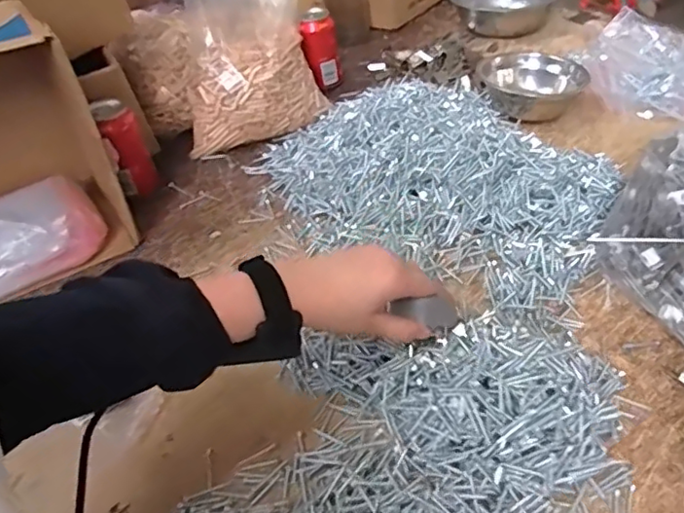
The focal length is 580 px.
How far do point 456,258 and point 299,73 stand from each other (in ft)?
1.319

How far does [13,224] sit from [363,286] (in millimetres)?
403

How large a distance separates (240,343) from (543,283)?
297 mm

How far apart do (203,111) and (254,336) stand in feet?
1.591

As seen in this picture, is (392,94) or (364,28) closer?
(392,94)

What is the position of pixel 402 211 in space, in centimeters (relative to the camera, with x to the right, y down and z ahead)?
(7.0, -5.0, 65.0)

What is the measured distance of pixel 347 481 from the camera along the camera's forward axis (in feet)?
1.416

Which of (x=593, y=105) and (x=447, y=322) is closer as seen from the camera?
(x=447, y=322)

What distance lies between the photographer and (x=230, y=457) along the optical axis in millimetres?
484

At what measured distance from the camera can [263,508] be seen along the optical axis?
438 mm

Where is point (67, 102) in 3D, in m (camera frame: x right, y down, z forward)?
(-0.258, -0.147, 0.593)

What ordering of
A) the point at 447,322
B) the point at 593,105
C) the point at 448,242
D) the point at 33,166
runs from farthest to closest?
the point at 593,105 → the point at 33,166 → the point at 448,242 → the point at 447,322

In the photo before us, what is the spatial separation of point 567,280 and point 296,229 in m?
0.313

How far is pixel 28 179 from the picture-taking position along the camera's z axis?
0.723 metres

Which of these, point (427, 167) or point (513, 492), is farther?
point (427, 167)

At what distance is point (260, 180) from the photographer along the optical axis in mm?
790

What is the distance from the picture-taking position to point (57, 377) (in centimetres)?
39.2

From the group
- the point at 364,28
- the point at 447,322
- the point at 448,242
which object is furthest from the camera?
the point at 364,28

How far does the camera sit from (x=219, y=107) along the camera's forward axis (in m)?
0.819

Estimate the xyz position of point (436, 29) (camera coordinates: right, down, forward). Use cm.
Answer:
(19.0, -44.7, 113.7)

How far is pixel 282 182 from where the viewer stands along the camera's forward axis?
76.8 cm

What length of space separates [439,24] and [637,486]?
0.975m

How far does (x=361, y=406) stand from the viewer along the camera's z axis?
485mm
